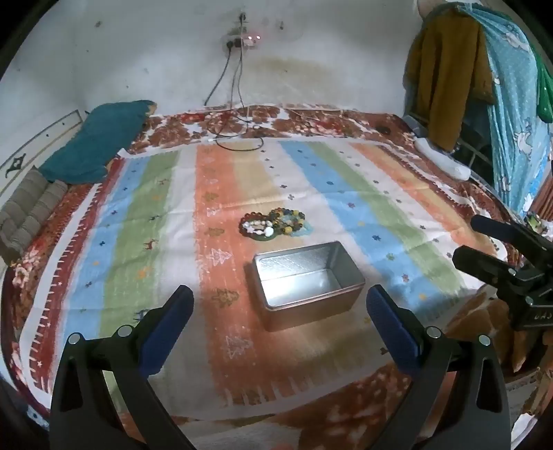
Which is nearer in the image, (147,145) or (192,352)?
(192,352)

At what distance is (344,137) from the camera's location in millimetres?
942

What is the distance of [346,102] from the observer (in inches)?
43.29

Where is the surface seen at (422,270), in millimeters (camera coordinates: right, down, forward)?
(299, 89, 370)

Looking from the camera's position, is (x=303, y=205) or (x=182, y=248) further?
(x=303, y=205)

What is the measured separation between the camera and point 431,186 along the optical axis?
27.49 inches

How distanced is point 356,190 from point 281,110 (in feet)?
2.265

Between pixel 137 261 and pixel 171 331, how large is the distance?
33.0cm

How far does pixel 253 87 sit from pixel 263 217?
2.862ft

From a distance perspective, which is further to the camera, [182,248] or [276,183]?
[276,183]

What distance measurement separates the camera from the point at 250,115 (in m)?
0.945

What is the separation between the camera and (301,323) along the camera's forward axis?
0.280 metres

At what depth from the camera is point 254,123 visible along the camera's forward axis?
2.970 ft

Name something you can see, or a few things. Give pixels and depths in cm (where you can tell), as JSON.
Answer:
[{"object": "striped cushion", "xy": [28, 211]}, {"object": "wall socket", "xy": [245, 41]}, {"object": "teal pillow", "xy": [100, 142]}, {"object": "striped cloth", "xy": [138, 215], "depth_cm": 42.3}]

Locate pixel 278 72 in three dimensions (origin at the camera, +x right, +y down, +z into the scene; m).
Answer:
(-0.010, -0.823, 0.908)

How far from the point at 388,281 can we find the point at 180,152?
742mm

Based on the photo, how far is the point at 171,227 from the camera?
40.2cm

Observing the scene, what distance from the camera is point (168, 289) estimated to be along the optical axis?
0.976ft
